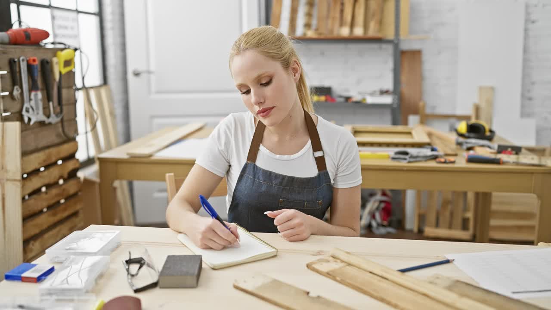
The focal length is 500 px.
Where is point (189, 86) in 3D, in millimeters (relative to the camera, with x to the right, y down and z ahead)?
(-716, -569, 4133)

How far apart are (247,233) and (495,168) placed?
1440 mm

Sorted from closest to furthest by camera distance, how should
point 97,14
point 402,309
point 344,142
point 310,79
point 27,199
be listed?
point 402,309 → point 344,142 → point 27,199 → point 97,14 → point 310,79

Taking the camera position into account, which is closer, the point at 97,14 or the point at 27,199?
the point at 27,199

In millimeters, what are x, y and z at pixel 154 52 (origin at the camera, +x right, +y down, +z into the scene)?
(-986, -835, 4051)

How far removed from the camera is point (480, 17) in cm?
443

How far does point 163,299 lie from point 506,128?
4184 millimetres

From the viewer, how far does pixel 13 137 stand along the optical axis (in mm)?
1888

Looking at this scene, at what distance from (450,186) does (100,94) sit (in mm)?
2571

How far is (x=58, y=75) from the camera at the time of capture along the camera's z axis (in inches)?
94.5

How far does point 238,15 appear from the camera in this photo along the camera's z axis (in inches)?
161

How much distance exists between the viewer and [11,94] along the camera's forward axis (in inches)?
81.7

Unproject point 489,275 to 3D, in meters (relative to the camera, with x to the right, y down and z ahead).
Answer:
(0.48, 0.27, 1.11)

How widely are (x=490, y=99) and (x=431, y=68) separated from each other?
590 millimetres

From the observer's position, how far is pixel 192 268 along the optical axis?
1.09m

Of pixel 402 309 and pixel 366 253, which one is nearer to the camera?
pixel 402 309

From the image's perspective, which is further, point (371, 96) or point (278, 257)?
point (371, 96)

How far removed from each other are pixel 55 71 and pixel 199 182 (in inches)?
46.7

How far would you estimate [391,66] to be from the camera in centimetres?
458

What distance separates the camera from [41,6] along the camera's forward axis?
121 inches

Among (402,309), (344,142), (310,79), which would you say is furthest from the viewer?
(310,79)

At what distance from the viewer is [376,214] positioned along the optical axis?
415 cm

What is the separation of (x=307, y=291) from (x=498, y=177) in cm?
164
